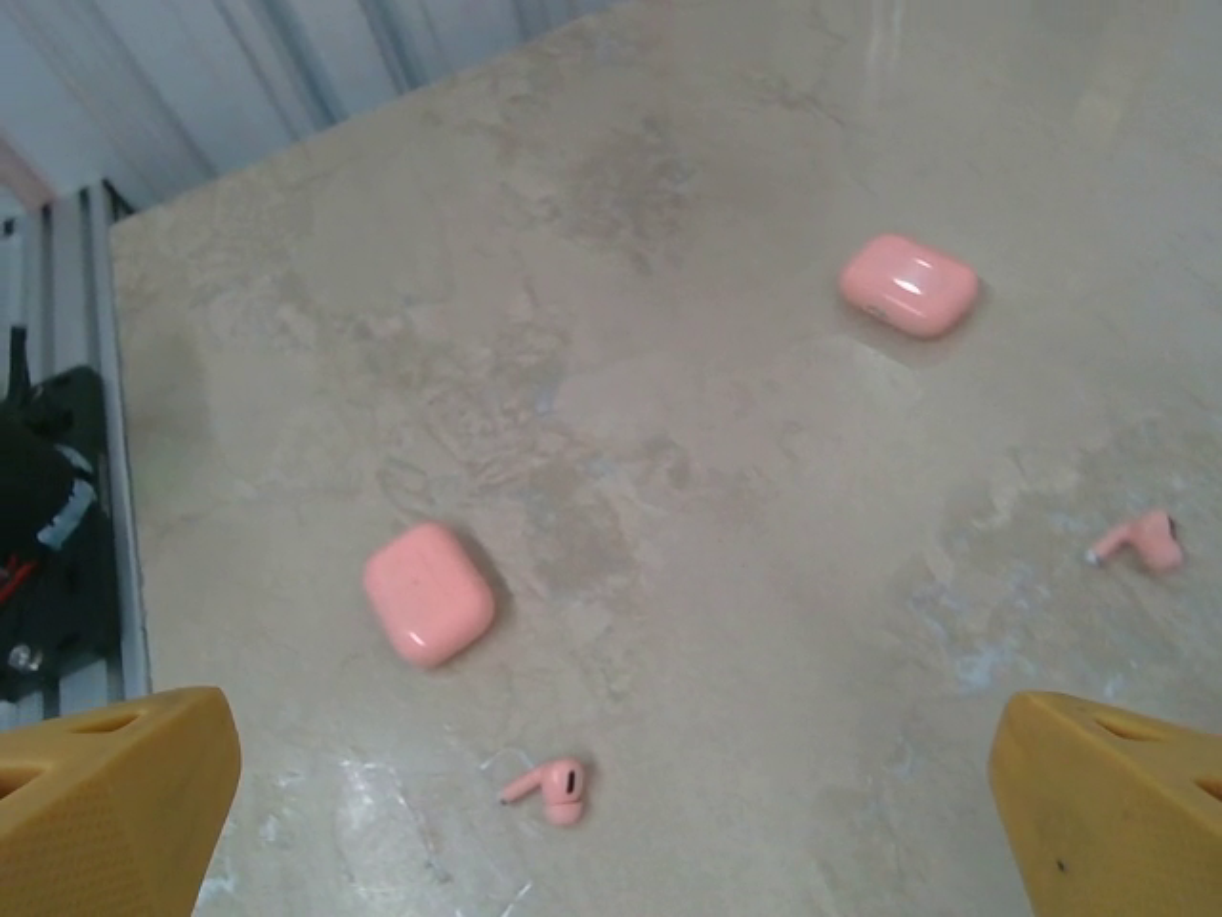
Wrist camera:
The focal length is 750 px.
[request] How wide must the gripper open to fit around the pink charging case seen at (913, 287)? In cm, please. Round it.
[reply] Just about 6 cm.
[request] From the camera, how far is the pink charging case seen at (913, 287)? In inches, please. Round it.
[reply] The camera is 14 in from the pink charging case seen at (913, 287).
